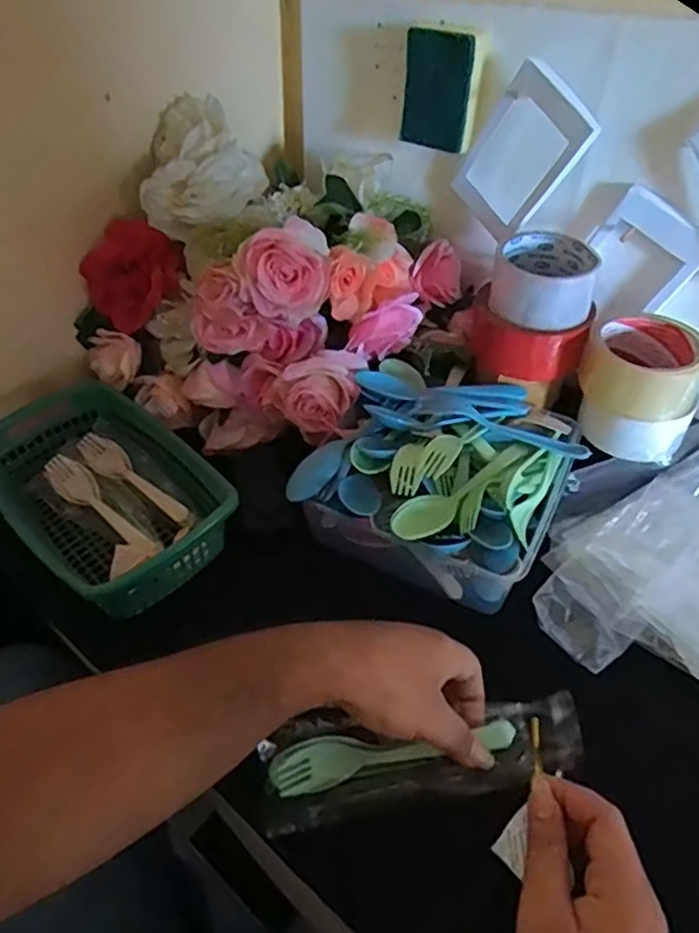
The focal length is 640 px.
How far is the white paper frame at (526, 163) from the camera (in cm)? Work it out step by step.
Edges: (571, 89), (469, 212)
Real size ≈ 14.9 cm
Size in the image = √((571 − 469)² + (212 − 89)²) = 160 px
Depth = focal length × real size / size in the image = 640 × 14.9 / 160 = 59.6 cm
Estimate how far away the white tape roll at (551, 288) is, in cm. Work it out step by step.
Edges: (490, 282), (596, 282)
Real size ≈ 9.5 cm
Size in the image = 596 − 490 = 106 px
Depth = focal length × real size / size in the image = 640 × 9.5 / 106 = 57.4 cm
